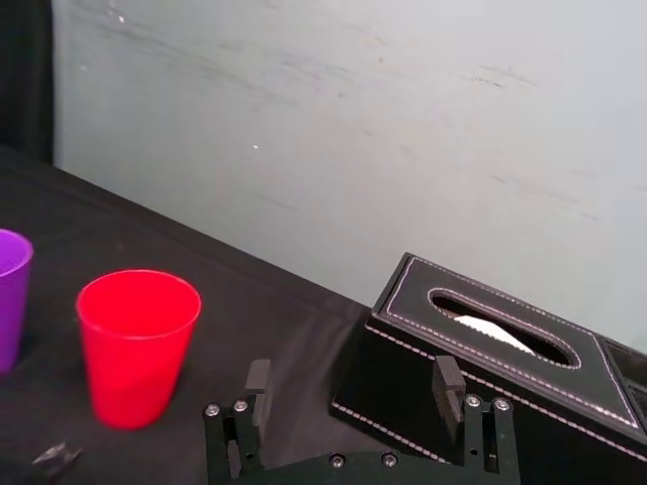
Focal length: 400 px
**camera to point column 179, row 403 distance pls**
Depth: 26.8 cm.

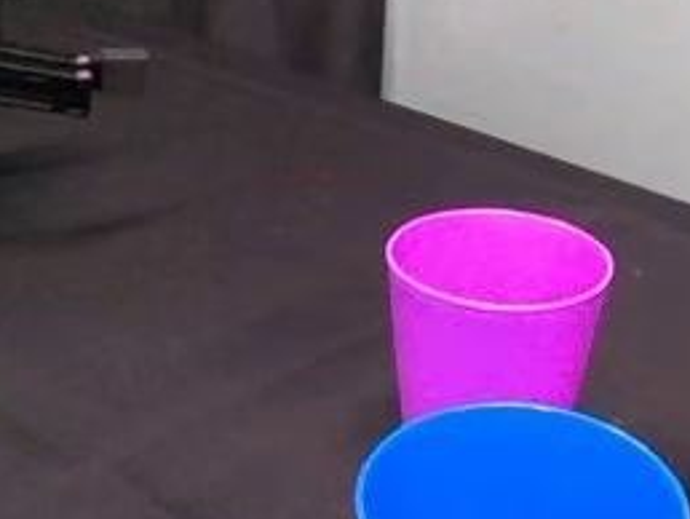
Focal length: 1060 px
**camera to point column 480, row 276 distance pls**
Depth: 32.8 cm.

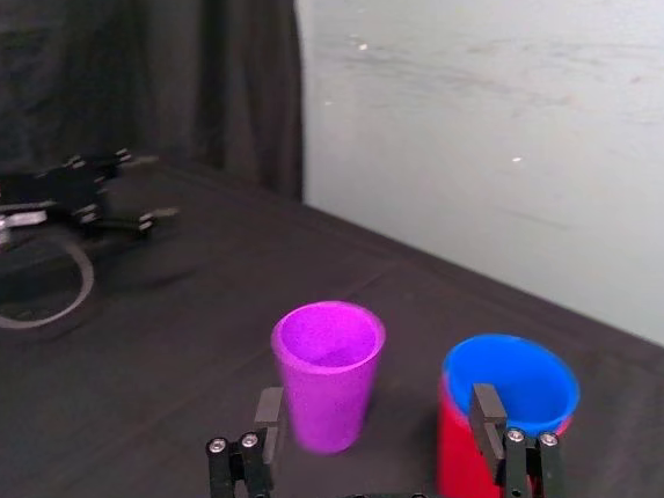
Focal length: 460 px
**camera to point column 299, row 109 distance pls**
Depth: 93.4 cm.

